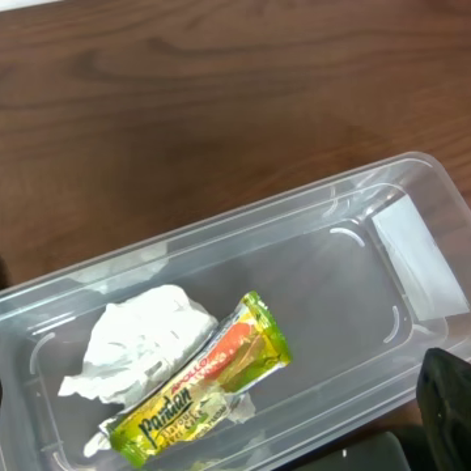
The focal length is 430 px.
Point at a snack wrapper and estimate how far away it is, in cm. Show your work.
Pixel: (244, 353)
Edges: (183, 369), (227, 416)
Span in the image = √((227 - 183)² + (416 - 369)²) = 64 px
True span ≈ 4.3 cm
Distance = focal length · true span / span in the image = 430 · 4.3 / 64 = 28.9 cm
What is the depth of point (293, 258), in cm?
34.9
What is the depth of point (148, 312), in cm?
30.0
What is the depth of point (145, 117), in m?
0.377
